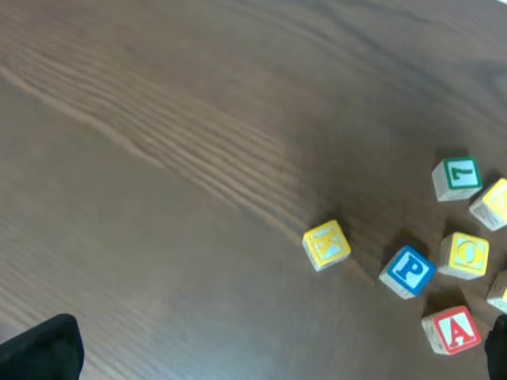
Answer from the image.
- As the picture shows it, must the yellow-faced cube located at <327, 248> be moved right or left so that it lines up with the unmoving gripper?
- Left.
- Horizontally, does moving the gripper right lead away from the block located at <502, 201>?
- No.
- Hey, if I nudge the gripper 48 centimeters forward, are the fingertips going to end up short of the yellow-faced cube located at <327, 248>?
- No.
